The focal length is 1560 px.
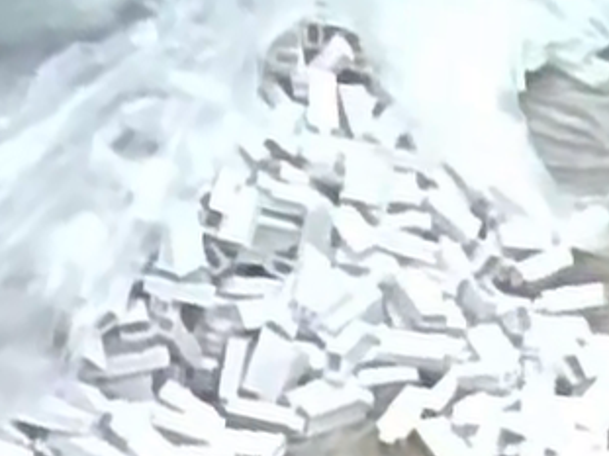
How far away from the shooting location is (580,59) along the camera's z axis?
2.043 ft

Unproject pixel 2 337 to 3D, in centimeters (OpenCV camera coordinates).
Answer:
(-9.3, 3.4, 48.1)

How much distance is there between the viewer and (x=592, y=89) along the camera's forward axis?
2.013 feet

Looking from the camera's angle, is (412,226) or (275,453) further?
(412,226)

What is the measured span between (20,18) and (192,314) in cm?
13.1

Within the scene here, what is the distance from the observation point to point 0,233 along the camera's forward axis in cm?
47.5

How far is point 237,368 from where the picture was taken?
509 millimetres

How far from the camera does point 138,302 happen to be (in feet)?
1.622

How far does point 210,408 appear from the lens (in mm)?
498

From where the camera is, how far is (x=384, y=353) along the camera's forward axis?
19.98 inches

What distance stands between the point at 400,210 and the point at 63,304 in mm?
127

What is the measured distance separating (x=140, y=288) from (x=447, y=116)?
0.143 meters

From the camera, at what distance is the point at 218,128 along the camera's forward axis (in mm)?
535

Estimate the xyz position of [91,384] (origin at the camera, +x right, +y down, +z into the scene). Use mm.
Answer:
(-67, 49, 488)

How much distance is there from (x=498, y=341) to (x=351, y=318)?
0.160 feet

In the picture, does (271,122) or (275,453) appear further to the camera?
(271,122)

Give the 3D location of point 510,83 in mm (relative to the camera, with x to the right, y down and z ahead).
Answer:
(81, -57, 613)

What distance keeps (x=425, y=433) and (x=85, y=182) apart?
0.137m

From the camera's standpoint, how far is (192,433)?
488 millimetres

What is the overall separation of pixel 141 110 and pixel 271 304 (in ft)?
0.272
